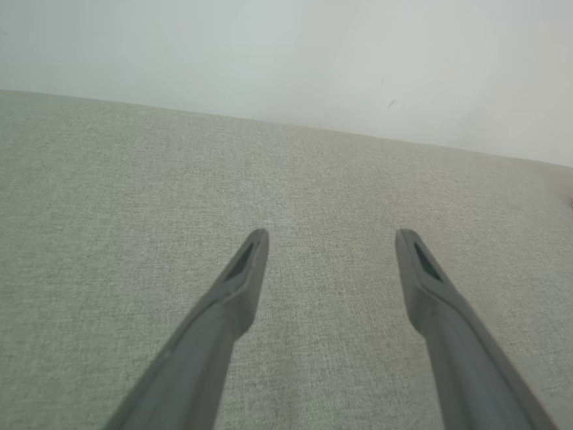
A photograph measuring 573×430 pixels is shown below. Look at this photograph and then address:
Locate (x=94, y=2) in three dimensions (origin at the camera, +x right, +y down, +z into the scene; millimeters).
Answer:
(-235, -260, 399)

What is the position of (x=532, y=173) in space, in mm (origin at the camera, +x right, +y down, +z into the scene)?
(365, -61, 427)

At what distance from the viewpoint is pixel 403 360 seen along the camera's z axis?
171 millimetres

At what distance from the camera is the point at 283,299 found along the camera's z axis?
18.5 centimetres

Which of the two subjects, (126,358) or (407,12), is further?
(407,12)

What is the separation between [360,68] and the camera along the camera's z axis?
0.488 meters

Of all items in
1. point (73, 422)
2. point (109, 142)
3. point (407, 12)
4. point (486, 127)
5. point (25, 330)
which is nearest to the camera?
point (73, 422)

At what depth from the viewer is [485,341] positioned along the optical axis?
0.192ft

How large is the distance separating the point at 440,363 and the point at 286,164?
24.4 centimetres

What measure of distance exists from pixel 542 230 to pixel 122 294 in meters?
0.370

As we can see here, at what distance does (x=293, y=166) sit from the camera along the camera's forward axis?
0.290 metres

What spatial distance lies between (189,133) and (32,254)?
16.6 cm

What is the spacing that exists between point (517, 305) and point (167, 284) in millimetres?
237

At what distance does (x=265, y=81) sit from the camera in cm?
48.8

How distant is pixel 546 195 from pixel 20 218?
522 mm

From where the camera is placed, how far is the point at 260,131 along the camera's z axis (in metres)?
0.345

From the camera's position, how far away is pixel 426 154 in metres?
0.391

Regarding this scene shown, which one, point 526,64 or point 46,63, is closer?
point 46,63

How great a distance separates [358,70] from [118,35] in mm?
337

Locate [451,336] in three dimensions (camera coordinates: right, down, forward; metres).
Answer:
(0.034, 0.025, 0.063)

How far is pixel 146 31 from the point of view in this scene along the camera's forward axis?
425mm

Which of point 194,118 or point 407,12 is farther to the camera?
point 407,12

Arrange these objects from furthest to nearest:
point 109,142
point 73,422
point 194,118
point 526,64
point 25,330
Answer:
1. point 526,64
2. point 194,118
3. point 109,142
4. point 25,330
5. point 73,422
